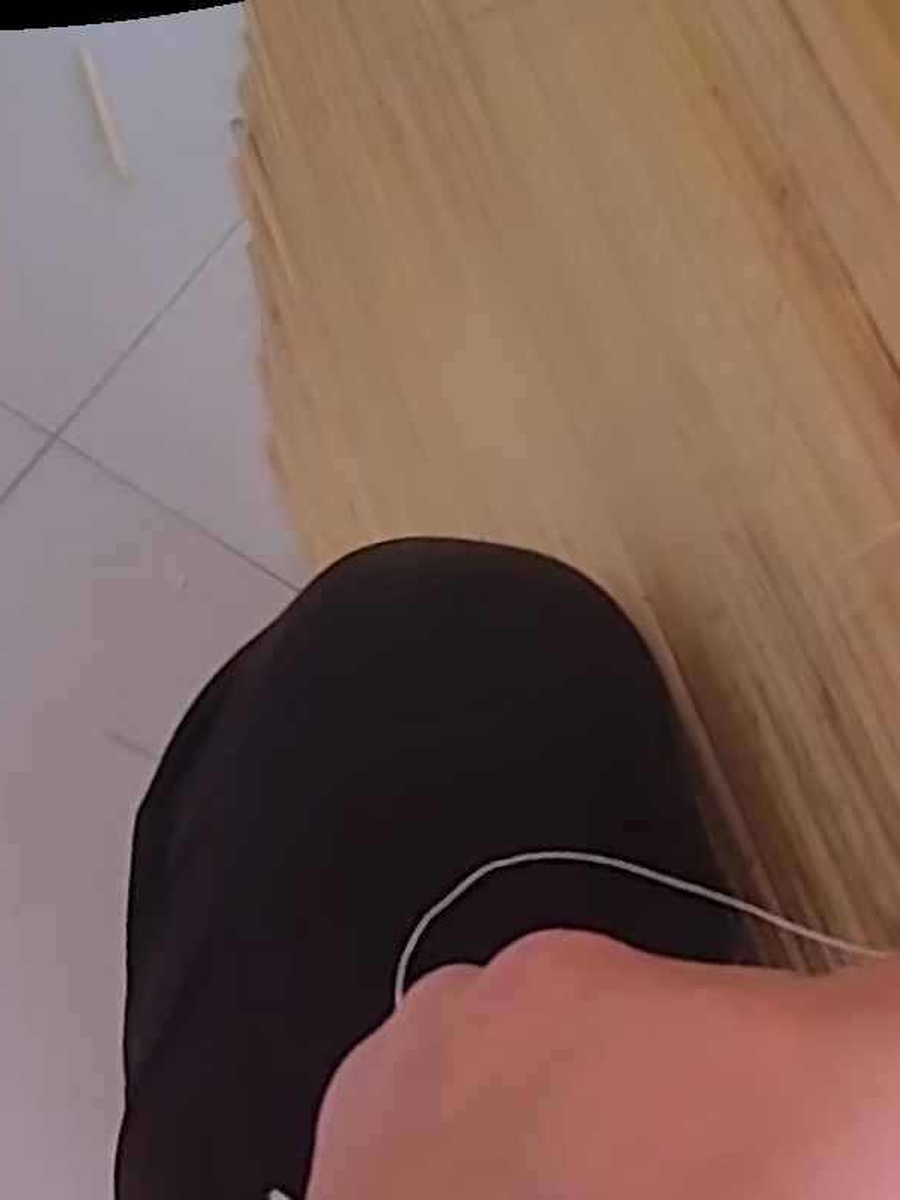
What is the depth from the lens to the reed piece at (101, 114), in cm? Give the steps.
Edge pixels: (80, 46), (125, 181)
Actual size across the view ≈ 9.9 cm
Apparent size = √((125 - 80)² + (181 - 46)²) = 142 px
Focal length ≈ 1180 px
Depth = focal length × actual size / apparent size = 1180 × 9.9 / 142 = 82.3 cm
